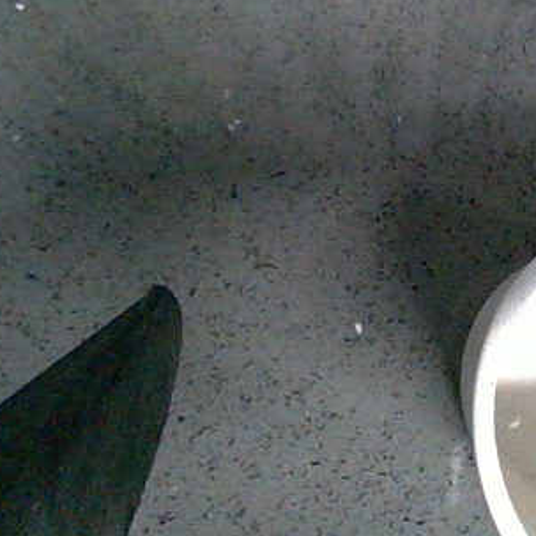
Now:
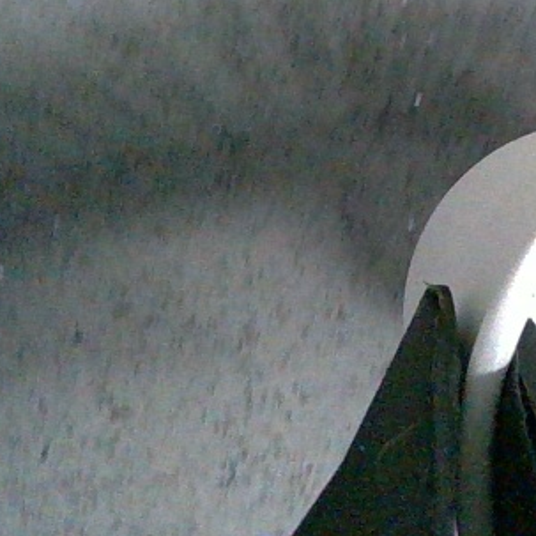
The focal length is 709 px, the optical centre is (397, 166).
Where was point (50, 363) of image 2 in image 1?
[221, 205]
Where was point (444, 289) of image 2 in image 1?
on the gripper
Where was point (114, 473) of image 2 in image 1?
[264, 307]
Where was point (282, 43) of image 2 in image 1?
out of view
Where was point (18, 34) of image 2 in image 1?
out of view
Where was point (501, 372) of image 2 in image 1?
on the gripper
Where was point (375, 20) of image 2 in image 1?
out of view
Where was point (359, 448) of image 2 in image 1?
on the gripper
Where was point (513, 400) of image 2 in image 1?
on the gripper
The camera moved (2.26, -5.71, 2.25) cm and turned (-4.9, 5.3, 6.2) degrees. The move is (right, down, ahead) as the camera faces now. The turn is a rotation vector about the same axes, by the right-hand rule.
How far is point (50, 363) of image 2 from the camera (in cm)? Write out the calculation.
Match in image 1: (221, 205)
Lens distortion: small
Corrected for the turn = (221, 205) rotated by (4.9, -5.3, -6.2) degrees = (152, 168)
Disparity in y = 168 - 363 = -195 px
Pixels from centre = 168 - 166 = 2 px
Depth = (focal length × move down - pixels from centre × move ahead) / disparity = (709 × (-5.71) - 2 × 2.25) / (-195) = (-4048.39 - 4.5) / (-195) = -4052.89 / (-195) = 20.8 cm
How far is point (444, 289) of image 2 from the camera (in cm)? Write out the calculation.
Match in image 1: it moves with the camera, so can't triangulate
Depth by eye ≈ 9.9 cm
